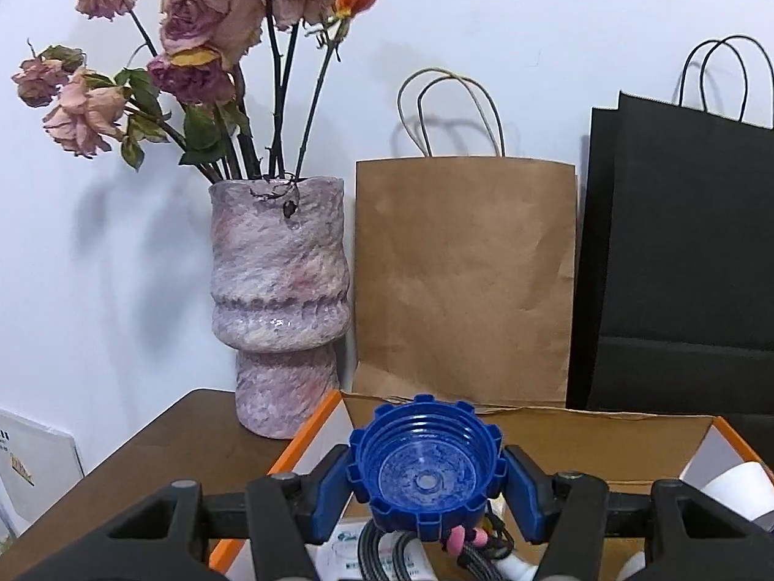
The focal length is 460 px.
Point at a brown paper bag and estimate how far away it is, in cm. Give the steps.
Location: (463, 244)
Opposite edges: (355, 233), (574, 241)
Size in pixels = √((574 − 355)² + (241 − 233)²) = 219 px
True size ≈ 20.2 cm
Distance from the camera = focal length × true size ÷ size in pixels = 460 × 20.2 ÷ 219 = 42.4 cm
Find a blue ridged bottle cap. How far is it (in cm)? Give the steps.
Location: (425, 466)
Opposite edges: (352, 488), (500, 447)
Size in pixels = √((500 − 352)² + (488 − 447)²) = 154 px
True size ≈ 4.8 cm
Distance from the camera = focal length × true size ÷ size in pixels = 460 × 4.8 ÷ 154 = 14.3 cm
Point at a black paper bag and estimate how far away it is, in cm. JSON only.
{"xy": [708, 269], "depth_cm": 32.4}
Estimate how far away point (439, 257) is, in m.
0.400
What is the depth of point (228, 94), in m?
0.271
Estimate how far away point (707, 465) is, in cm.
32.0
